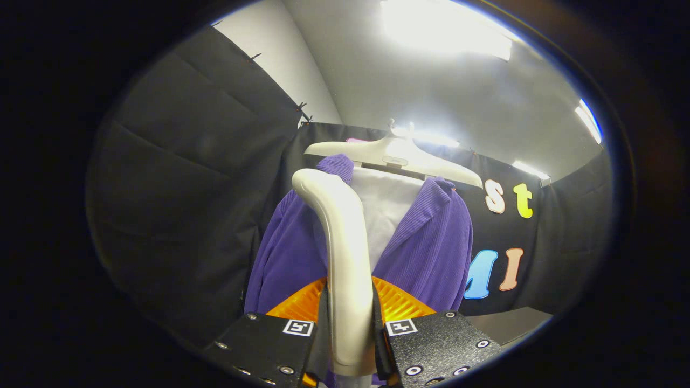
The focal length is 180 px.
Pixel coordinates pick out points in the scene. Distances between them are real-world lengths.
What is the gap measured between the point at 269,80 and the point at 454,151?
1261mm

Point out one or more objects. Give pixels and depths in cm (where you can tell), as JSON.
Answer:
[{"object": "purple corduroy jacket", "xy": [431, 248], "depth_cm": 22.3}, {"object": "white hanger", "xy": [396, 154]}, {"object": "white garment steamer", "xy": [339, 242], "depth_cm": 11.8}, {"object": "white shirt", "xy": [385, 207], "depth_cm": 27.1}]

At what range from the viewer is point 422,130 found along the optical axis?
2716mm

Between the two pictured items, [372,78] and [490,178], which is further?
[372,78]

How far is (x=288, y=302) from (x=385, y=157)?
0.310 metres

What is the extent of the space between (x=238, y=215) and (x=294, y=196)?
0.572m

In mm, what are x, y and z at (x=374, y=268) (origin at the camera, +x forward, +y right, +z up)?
(225, 33, -106)

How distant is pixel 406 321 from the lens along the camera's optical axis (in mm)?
61

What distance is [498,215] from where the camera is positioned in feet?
2.414

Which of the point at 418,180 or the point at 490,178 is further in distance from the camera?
the point at 490,178

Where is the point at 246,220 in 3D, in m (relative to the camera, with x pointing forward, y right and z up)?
(0.709, -0.480, -0.101)

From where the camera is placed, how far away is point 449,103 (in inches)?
74.13

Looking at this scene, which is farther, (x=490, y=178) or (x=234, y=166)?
(x=490, y=178)

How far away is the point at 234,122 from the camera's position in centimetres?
61.6

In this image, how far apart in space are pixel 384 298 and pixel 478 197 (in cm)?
98.6

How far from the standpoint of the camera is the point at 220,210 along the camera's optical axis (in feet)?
1.969

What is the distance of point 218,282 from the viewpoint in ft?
1.738

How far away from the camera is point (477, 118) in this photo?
1.879m
